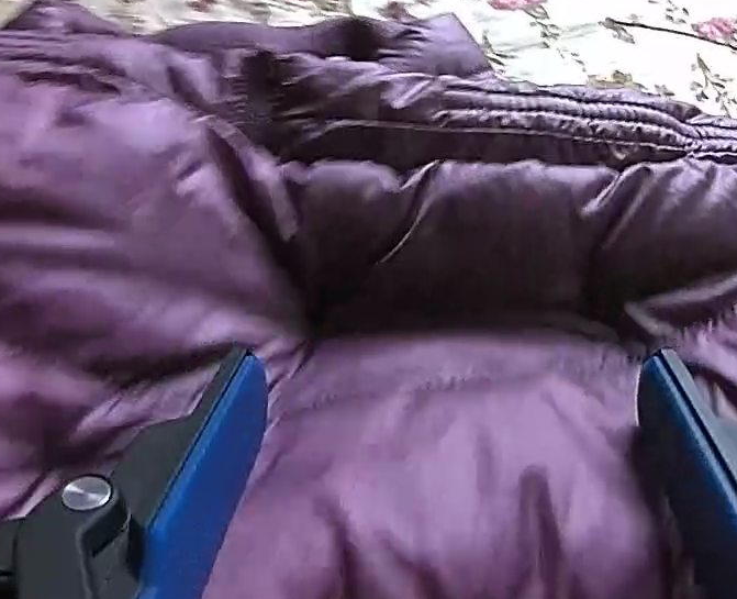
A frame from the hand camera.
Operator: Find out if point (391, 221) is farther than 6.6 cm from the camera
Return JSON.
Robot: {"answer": true}
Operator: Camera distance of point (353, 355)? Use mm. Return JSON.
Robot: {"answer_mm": 132}
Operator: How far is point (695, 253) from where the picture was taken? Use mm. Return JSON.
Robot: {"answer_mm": 130}
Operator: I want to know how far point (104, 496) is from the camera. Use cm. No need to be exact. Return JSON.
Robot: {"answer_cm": 8}
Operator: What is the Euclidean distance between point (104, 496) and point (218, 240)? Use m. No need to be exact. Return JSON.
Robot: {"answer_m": 0.06}
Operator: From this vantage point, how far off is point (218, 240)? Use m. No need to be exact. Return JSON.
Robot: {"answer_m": 0.13}
